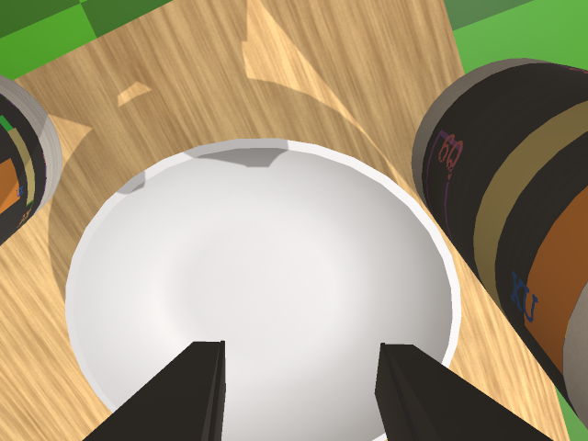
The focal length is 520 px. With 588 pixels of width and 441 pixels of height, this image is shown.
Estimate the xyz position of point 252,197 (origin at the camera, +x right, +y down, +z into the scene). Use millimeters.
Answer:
(-15, -9, 190)

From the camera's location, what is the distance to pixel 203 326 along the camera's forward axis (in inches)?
8.42

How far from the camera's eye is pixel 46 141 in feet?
0.575

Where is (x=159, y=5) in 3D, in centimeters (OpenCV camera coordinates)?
(-4.4, -7.1, 17.0)

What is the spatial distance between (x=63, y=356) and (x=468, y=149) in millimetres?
184

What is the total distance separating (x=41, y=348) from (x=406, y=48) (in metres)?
0.190

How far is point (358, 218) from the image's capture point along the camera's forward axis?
0.625 feet

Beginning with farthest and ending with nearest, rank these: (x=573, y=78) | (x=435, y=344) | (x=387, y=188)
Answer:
(x=435, y=344) → (x=387, y=188) → (x=573, y=78)

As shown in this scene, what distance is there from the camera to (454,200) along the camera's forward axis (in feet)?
0.485

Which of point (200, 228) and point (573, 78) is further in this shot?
point (200, 228)

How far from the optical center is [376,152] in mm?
192

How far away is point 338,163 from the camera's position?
0.164 m

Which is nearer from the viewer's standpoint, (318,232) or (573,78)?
(573,78)

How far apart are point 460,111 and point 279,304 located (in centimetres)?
10.0

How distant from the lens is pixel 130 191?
165mm

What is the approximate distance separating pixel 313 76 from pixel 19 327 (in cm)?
16.0

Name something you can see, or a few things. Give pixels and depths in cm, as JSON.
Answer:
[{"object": "bowl", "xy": [263, 285], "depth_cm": 20.7}]

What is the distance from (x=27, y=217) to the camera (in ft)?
0.562
